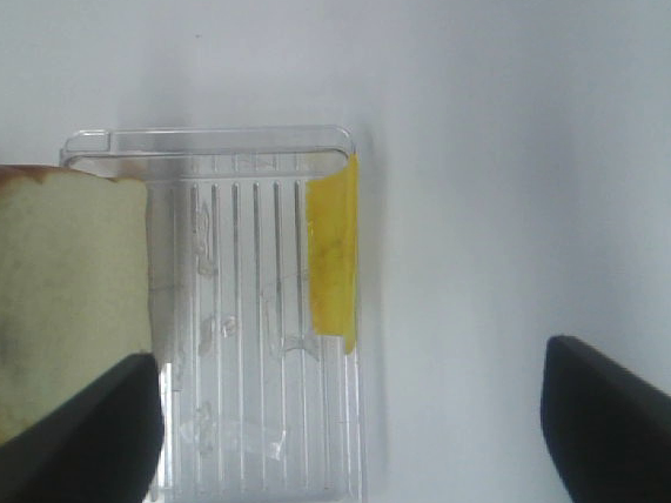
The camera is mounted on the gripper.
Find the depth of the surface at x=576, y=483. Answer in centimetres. I'd say 11 centimetres.
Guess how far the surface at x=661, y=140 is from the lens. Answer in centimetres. Roughly 33 centimetres.
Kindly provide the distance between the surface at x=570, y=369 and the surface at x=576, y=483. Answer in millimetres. That's roughly 21 millimetres.
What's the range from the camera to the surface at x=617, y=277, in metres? Roughly 0.33 metres.
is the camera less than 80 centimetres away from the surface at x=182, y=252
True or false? True.
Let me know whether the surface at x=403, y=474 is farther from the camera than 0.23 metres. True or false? True.
